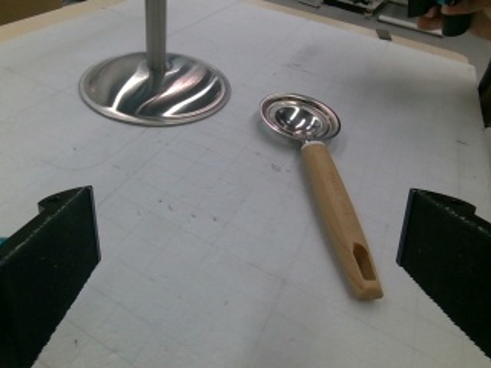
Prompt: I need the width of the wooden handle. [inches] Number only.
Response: 0.8

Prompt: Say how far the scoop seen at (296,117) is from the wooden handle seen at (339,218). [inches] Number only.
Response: 5.1

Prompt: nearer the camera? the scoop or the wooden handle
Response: wooden handle

